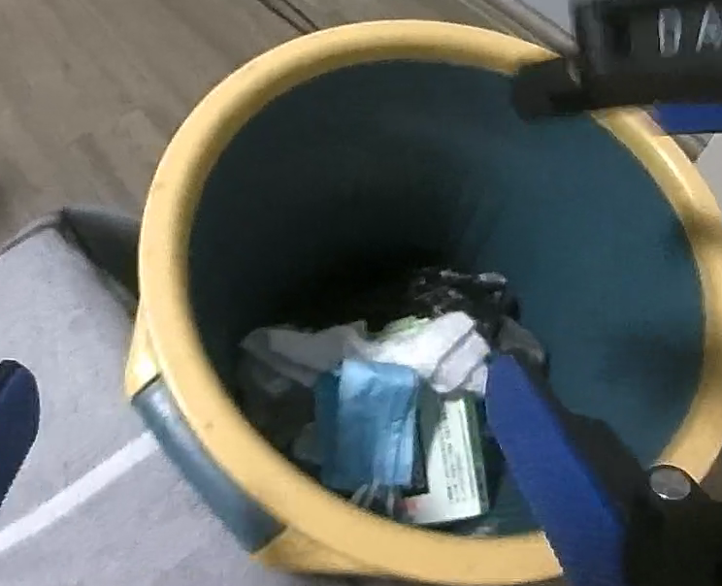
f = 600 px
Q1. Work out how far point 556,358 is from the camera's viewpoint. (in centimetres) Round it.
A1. 38 centimetres

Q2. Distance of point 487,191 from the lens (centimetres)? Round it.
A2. 36 centimetres

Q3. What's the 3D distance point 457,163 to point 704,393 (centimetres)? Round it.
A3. 20 centimetres

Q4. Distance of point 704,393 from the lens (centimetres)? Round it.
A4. 21 centimetres

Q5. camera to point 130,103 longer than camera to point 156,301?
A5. yep

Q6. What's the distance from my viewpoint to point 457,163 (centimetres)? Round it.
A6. 35 centimetres

